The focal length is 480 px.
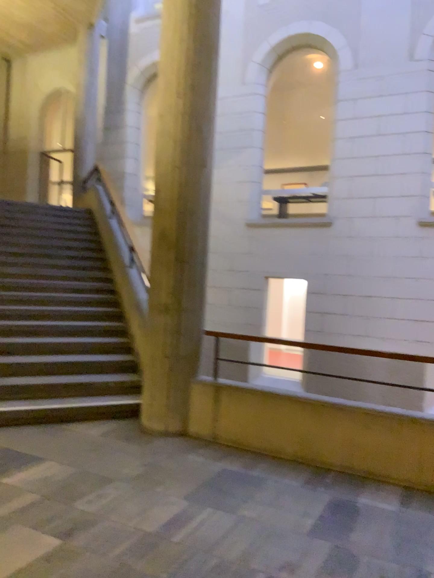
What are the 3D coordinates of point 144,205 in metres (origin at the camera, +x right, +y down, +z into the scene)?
(-0.65, -0.70, 4.37)

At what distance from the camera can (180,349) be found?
4.27 meters

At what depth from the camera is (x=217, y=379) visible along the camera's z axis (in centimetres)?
422

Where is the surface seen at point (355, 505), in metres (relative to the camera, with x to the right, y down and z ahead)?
(0.87, 1.40, 3.03)

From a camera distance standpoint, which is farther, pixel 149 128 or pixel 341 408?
pixel 149 128

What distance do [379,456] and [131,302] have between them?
2.51 metres

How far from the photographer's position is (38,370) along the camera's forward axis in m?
4.83

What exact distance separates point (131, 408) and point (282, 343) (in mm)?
1705

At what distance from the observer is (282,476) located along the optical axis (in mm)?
3439

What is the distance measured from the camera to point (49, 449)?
369 centimetres

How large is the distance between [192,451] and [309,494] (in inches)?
41.2

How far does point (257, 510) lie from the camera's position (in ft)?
9.59

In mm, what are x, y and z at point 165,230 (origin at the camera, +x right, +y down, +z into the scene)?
(-445, -456, 4199)

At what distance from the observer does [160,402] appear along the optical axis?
4250mm

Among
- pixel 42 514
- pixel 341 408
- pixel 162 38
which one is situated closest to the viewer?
pixel 42 514

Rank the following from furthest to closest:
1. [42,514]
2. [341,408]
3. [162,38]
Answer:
[162,38]
[341,408]
[42,514]

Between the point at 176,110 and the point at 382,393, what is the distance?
289 centimetres

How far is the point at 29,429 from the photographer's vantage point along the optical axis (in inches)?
163

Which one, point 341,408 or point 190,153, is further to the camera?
point 190,153

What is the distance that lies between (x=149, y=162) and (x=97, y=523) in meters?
2.92

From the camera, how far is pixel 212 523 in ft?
8.98

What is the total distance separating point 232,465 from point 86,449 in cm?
114
